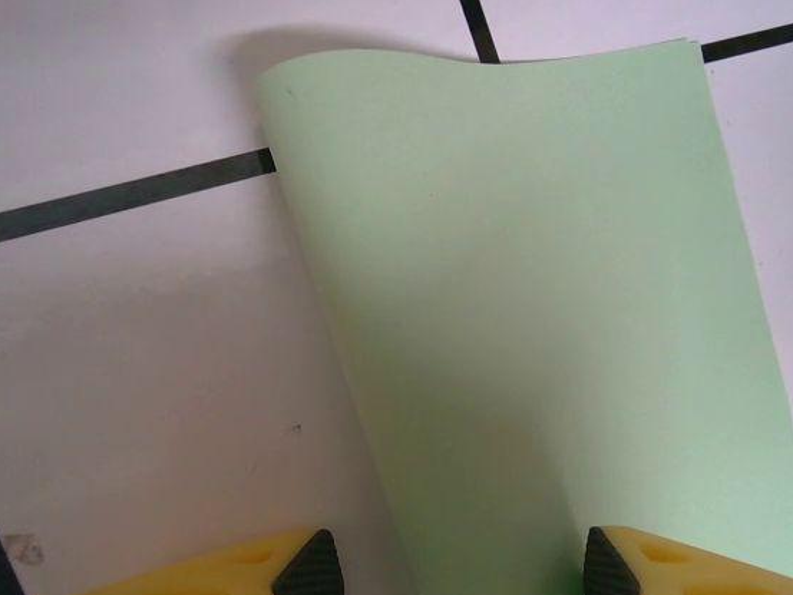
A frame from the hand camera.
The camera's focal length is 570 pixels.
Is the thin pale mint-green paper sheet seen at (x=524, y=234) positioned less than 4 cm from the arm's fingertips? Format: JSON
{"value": false}
